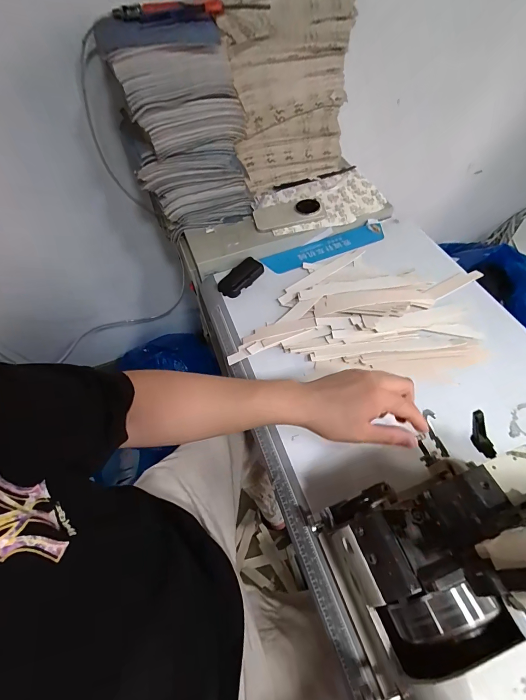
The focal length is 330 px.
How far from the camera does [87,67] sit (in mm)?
620

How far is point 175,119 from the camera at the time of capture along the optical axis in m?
0.579

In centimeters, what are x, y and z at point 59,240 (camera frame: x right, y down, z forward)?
(-63.6, -34.3, 103.4)

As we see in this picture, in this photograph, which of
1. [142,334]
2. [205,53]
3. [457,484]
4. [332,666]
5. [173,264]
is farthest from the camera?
[142,334]

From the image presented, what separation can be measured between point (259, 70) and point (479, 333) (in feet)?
2.114

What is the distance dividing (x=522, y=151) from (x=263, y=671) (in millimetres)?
1767

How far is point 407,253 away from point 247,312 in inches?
14.21

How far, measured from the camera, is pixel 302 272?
2.340 ft

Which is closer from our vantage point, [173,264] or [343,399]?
[343,399]

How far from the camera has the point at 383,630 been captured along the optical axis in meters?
0.330

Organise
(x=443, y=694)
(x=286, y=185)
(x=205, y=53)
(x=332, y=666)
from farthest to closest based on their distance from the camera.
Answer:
(x=286, y=185)
(x=205, y=53)
(x=332, y=666)
(x=443, y=694)

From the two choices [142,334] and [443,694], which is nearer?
[443,694]

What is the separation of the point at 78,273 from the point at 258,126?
2.559 ft

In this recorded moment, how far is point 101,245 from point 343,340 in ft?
2.810

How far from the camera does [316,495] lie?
1.561 feet

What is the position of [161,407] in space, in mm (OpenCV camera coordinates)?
(-116, 66, 376)

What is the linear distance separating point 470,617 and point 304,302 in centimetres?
49.5

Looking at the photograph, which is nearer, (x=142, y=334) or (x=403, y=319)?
(x=403, y=319)

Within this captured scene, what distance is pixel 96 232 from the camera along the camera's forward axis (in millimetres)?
1006

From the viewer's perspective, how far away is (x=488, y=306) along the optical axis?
610 millimetres

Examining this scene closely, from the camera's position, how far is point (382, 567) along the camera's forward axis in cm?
32.1

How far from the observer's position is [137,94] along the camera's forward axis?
21.47 inches

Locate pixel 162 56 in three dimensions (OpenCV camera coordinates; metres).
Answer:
(-0.157, -0.457, 0.514)
